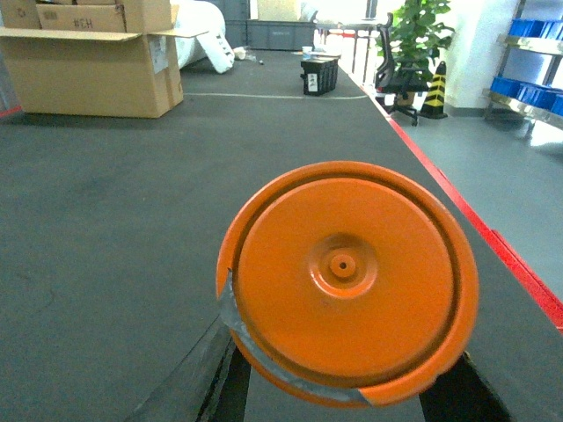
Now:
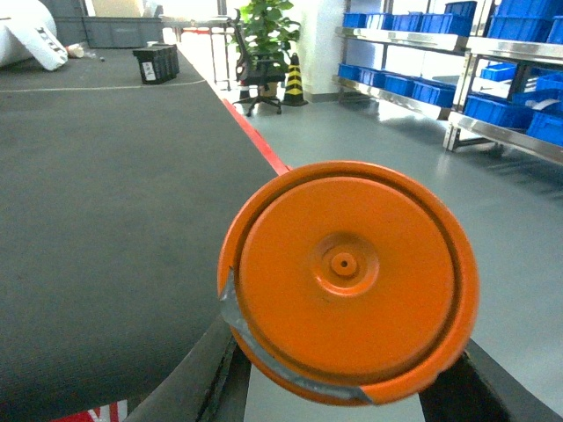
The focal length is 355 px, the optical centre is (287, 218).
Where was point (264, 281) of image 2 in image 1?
moved
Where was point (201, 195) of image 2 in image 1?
hidden
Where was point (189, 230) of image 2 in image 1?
hidden
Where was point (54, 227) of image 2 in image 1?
hidden
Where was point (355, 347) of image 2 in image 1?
moved
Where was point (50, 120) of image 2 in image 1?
[228, 130]
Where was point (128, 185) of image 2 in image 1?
hidden
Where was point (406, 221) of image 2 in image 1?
moved
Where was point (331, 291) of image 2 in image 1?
moved
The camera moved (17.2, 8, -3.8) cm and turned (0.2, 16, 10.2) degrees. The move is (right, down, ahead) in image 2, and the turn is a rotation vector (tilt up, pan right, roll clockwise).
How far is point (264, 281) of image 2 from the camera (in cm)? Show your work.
Same point in image 1: it moved, so can't triangulate
Depth by eye: about 6.7 cm
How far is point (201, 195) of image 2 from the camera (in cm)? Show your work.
Same point in image 1: hidden, so can't triangulate
Depth by eye: about 62.6 cm
